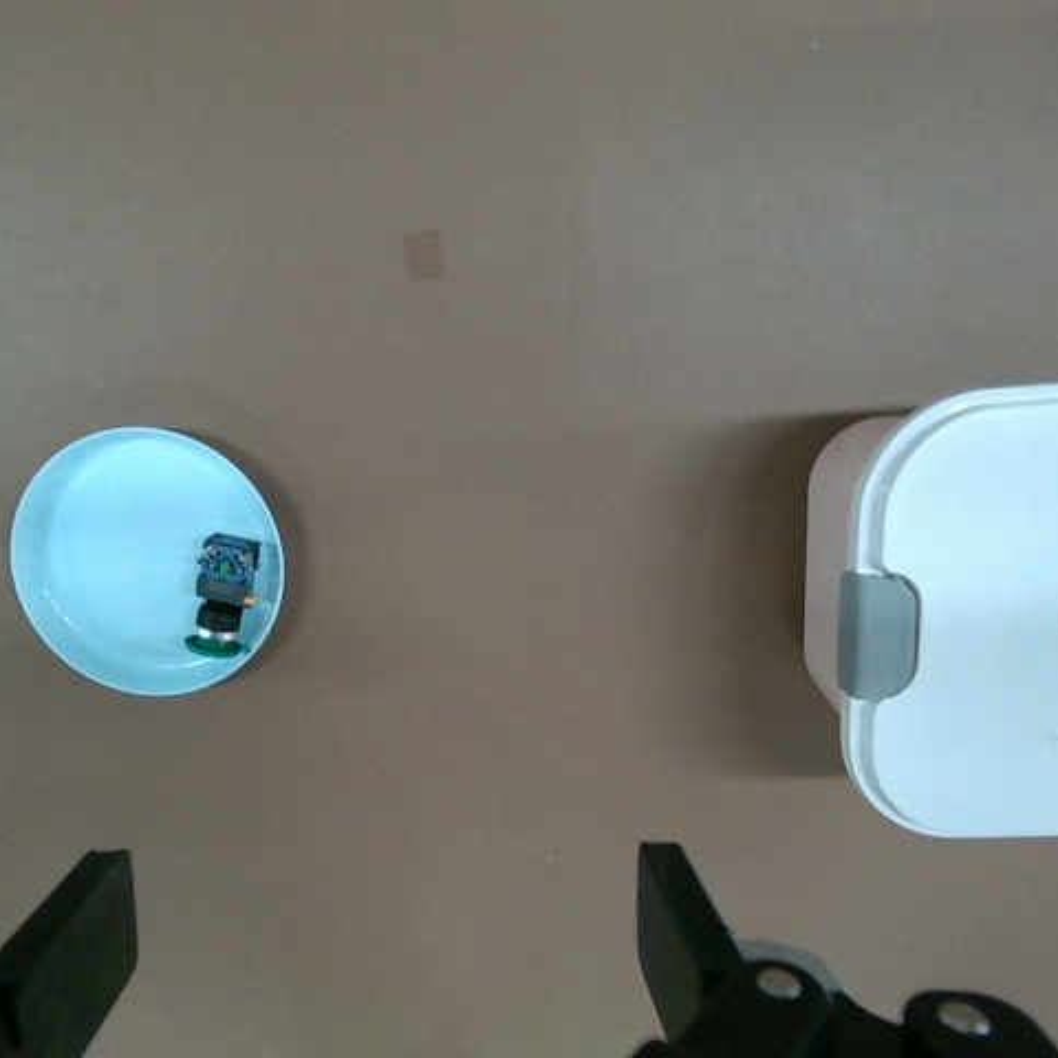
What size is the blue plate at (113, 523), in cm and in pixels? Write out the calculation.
Actual span ≈ 18.3 cm
Edge pixels: (12, 562), (283, 562)
Span in the image = 283 - 12 = 271 px
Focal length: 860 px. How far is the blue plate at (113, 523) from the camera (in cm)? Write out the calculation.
Distance from the camera = focal length * actual span / span in the image = 860 * 18.3 / 271 = 58.1 cm
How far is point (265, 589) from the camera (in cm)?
57.4
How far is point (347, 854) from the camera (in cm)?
62.5
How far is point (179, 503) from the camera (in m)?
0.572
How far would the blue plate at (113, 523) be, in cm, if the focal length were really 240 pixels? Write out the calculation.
Distance from the camera = focal length * actual span / span in the image = 240 * 18.3 / 271 = 16.2 cm
